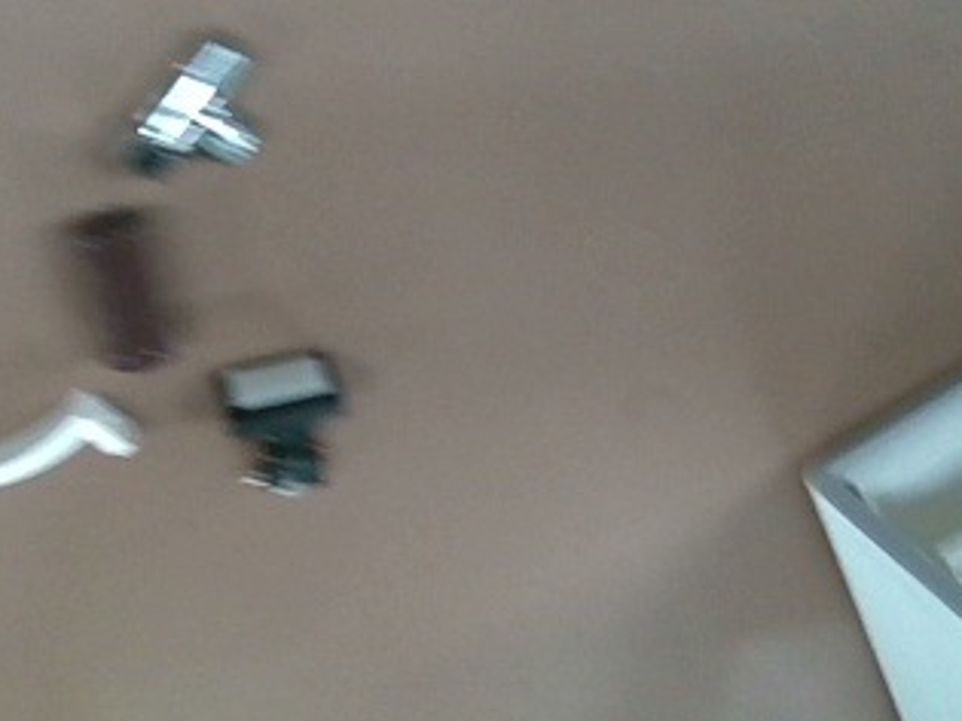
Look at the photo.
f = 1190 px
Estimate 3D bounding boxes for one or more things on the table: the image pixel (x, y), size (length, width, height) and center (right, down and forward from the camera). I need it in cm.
1. silver metal part: [196, 114], [4.4, 4.3, 1.7], [-11.0, -10.0, 44.5] cm
2. dark brown cylinder: [114, 245], [6.3, 2.8, 2.0], [-14.4, -2.9, 46.9] cm

